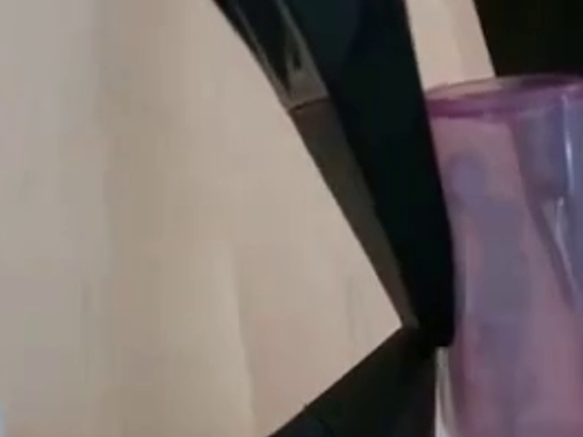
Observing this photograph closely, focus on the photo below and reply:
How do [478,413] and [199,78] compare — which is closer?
[478,413]

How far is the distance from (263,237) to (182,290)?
0.147 ft

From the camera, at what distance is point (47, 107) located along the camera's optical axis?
1.161 ft

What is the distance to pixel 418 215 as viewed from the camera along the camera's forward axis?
0.286 ft

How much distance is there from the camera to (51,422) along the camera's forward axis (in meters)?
0.284

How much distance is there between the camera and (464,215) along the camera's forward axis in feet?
0.283

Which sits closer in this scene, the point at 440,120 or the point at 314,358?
the point at 440,120

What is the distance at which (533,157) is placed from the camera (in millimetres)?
83

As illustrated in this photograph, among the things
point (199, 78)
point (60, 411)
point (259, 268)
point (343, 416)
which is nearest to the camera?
point (343, 416)

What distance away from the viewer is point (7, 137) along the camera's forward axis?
1.123 ft

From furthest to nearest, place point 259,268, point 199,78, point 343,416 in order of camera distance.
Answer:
point 199,78 > point 259,268 > point 343,416

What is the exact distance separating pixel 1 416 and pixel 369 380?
0.233 meters

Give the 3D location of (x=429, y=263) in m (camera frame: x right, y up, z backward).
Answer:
(0.018, -0.006, -0.089)

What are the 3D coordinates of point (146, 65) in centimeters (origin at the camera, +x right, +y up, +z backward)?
(-6.8, 7.6, -37.6)

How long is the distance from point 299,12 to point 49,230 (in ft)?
0.861

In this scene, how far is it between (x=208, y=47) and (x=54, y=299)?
0.155m

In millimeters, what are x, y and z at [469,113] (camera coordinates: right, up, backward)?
(22, 13, -85)

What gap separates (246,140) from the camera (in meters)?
0.365

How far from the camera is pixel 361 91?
85 mm

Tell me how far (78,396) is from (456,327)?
22.9cm

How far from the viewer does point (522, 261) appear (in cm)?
8.4
